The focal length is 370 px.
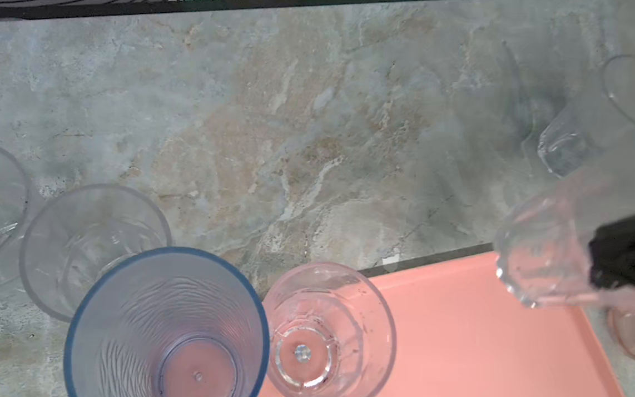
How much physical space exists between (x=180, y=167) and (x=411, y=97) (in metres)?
0.26

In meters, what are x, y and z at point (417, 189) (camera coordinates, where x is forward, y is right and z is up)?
(0.389, 0.099, 0.005)

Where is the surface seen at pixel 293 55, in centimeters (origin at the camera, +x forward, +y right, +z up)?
(43.7, -2.8, 14.2)

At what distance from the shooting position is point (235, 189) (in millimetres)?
348

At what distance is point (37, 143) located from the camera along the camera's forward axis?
1.080 feet

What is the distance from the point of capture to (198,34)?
0.42 metres

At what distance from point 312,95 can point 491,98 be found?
0.701 ft

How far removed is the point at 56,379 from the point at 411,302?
0.29 m

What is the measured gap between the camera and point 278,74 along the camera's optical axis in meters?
0.42

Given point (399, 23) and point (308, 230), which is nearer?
point (308, 230)

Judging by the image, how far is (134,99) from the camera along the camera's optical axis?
1.215 feet

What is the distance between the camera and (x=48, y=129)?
33.7 centimetres

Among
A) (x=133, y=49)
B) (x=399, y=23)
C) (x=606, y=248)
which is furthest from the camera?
(x=399, y=23)

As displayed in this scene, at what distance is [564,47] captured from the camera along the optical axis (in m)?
0.54

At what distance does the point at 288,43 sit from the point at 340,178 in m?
0.17

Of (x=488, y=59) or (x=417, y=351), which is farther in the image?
(x=488, y=59)

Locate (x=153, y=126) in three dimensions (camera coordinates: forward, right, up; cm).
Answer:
(36.1, -15.8, 6.2)

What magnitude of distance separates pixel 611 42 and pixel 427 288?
1.494ft

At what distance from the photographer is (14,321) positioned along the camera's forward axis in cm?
25.8

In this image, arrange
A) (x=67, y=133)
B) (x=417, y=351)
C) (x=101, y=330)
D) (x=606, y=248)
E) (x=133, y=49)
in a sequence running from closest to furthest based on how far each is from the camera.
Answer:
(x=101, y=330) < (x=606, y=248) < (x=417, y=351) < (x=67, y=133) < (x=133, y=49)

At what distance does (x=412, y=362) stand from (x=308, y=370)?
0.09 m

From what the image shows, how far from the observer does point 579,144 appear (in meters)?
0.41

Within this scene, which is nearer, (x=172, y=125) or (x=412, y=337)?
(x=412, y=337)
